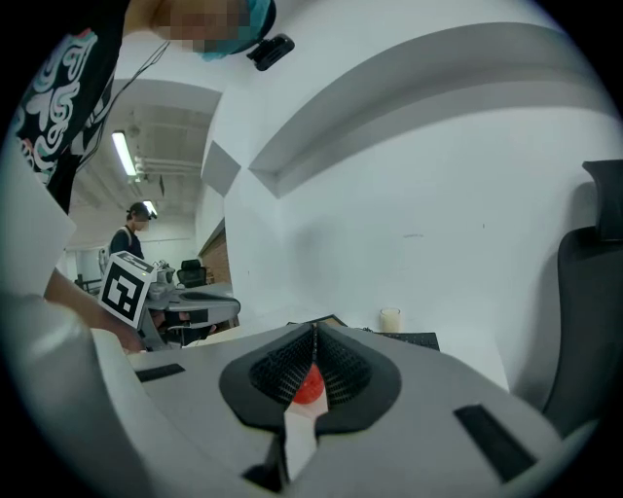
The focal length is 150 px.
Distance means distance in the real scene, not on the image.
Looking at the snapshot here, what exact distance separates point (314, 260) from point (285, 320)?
289 millimetres

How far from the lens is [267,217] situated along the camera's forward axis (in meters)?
0.73

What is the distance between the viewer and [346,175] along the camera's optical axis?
47.0cm

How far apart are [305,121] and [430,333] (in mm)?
765

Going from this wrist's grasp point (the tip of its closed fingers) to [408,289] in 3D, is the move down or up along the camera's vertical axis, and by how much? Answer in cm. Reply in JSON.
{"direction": "down", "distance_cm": 5.5}

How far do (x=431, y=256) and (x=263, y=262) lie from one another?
67.5 centimetres

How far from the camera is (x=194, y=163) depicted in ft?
6.94

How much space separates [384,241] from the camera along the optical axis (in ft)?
1.33

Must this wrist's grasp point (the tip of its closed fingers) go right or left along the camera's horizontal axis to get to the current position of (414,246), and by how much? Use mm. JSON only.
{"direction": "right", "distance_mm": 271}

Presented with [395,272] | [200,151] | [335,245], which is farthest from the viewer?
[200,151]

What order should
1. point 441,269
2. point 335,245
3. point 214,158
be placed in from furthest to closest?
point 214,158 > point 335,245 > point 441,269

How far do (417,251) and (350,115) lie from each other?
503mm

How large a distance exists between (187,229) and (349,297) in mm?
5620

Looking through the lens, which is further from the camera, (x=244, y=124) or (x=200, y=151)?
(x=200, y=151)

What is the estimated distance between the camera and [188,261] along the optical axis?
2303 millimetres

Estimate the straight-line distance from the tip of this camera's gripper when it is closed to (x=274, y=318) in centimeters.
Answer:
60.2

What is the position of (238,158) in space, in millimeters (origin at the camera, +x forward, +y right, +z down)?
(634, -391, -476)

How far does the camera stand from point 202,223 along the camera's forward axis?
8.217ft

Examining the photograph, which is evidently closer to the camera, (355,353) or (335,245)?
(355,353)

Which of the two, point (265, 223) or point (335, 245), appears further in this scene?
point (265, 223)

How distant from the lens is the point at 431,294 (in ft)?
1.04

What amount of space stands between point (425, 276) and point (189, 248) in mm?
5775

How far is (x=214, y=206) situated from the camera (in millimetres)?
1547

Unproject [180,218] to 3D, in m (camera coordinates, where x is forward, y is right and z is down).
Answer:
(3.786, -4.375, -1.056)

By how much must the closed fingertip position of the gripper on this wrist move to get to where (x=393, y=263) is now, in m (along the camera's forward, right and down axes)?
(0.283, 0.233, -0.017)

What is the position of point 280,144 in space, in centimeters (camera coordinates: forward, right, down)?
(53.2, -14.0, -44.6)

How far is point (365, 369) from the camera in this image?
0.06 meters
